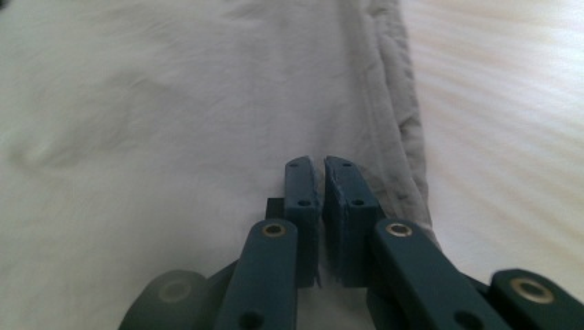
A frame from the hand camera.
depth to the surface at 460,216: 12 cm
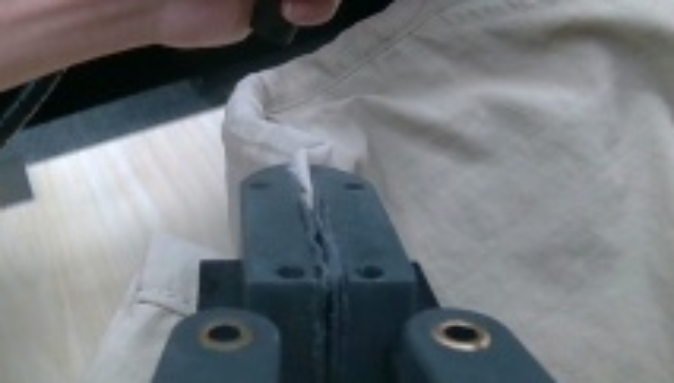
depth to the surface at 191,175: 43 cm
